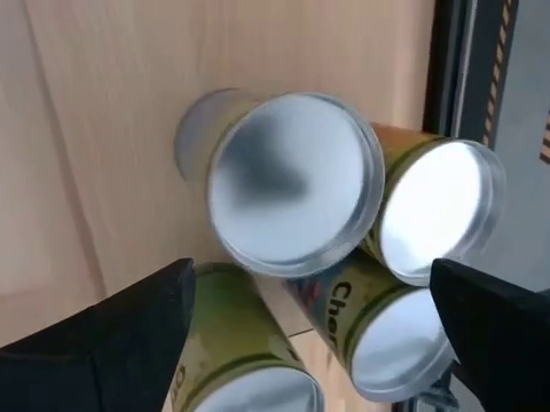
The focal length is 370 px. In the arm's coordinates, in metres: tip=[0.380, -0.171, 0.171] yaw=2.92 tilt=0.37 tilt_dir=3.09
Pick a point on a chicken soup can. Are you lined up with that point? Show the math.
Chicken soup can: at (242, 372)
Spot straight below the gripper: (268, 222)
Error right in the picture ~ -0.013 m
Error up in the picture ~ -0.070 m
Picture right, in the arm's axes = (cos(yaw), sin(yaw)) = (cos(2.92), sin(2.92)) = (-0.976, 0.220)
Picture up, in the arm's axes = (-sin(yaw), cos(yaw)) = (-0.220, -0.976)
Move = error right * picture right + error up * picture up = -0.013 * (-0.976, 0.220) + (-0.070) * (-0.220, -0.976) = (0.028, 0.065) m
Target = tip + move = (0.380, -0.171) + (0.028, 0.065) = (0.408, -0.106) m
Length of the move = sqrt(0.028**2 + 0.065**2) = 0.071 m
Lined up (within 0.02 m)? 0.071 >= 0.02, so no
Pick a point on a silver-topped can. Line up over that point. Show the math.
Silver-topped can: at (280, 158)
Spot straight below the gripper: (268, 222)
Error right in the picture ~ 0.005 m
Error up in the picture ~ 0.026 m
Picture right, in the arm's axes = (cos(yaw), sin(yaw)) = (cos(2.92), sin(2.92)) = (-0.976, 0.220)
Picture up, in the arm's axes = (-sin(yaw), cos(yaw)) = (-0.220, -0.976)
Move = error right * picture right + error up * picture up = 0.005 * (-0.976, 0.220) + 0.026 * (-0.220, -0.976) = (-0.011, -0.024) m
Target = tip + move = (0.380, -0.171) + (-0.011, -0.024) = (0.369, -0.195) m
Length of the move = sqrt((-0.011)**2 + (-0.024)**2) = 0.026 m
Lined up to begin with (within 0.02 m)? 0.026 >= 0.02, so no
